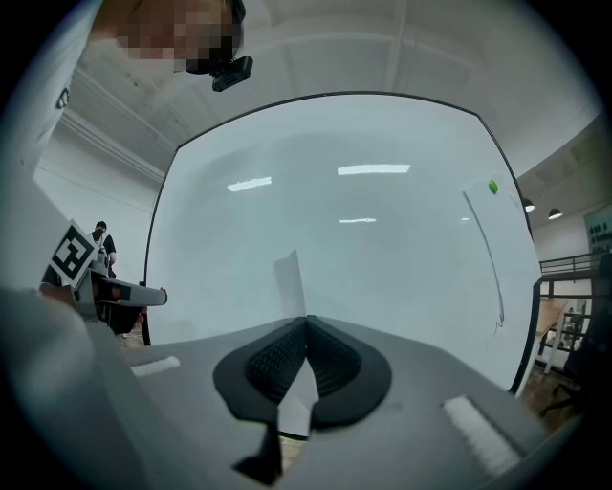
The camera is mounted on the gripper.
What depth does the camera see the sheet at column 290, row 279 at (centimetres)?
23.1 centimeters
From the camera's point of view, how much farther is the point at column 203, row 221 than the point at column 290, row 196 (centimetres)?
4.0 centimeters
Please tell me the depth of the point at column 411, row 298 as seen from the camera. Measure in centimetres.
18.6 centimeters
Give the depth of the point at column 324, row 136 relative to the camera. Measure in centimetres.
27.0 centimeters
